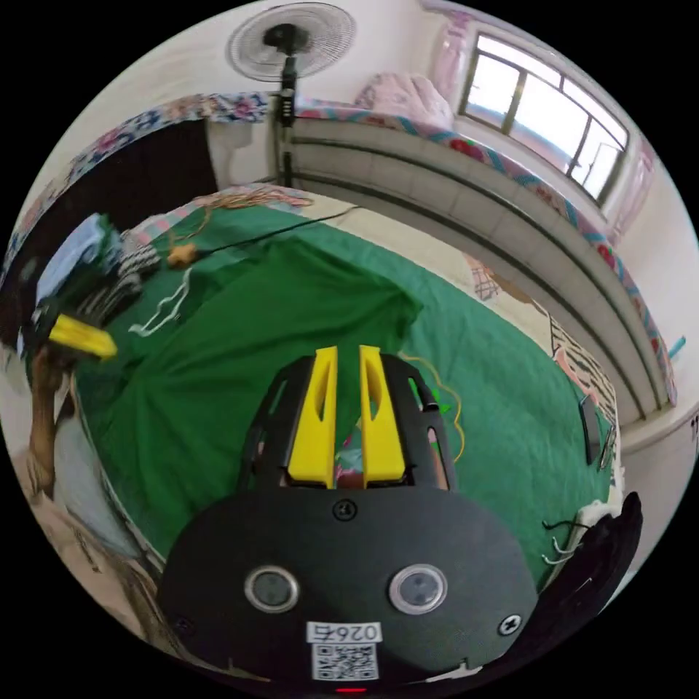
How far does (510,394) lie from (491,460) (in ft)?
0.615

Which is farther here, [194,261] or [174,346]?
[194,261]

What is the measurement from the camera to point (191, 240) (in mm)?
629

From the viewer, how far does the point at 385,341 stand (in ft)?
1.520

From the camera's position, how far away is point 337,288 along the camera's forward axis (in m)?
0.513

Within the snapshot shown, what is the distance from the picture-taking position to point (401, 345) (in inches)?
18.48

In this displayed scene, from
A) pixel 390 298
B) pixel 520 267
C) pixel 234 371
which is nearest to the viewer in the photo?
pixel 234 371

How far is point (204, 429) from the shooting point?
12.66 inches

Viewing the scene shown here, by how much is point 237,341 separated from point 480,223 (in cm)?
154.3

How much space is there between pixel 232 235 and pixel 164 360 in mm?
528

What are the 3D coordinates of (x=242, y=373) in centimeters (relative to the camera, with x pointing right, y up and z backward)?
(-21.7, -4.2, -38.2)

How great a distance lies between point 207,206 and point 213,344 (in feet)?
2.881

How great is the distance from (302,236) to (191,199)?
102.7 centimetres

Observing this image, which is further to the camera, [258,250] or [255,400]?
[258,250]

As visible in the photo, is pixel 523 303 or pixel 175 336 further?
pixel 523 303

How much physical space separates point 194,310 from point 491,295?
0.959 m

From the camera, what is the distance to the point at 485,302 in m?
0.603

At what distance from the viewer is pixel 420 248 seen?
0.711 m

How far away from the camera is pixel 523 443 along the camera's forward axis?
1.224 ft

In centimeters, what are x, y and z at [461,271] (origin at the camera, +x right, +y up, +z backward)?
(43.0, 31.1, -67.2)

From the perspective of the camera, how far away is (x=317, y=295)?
1.635 ft

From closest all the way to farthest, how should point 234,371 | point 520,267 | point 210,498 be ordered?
1. point 210,498
2. point 234,371
3. point 520,267

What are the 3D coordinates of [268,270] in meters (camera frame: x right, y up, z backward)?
(-0.227, 0.234, -0.527)
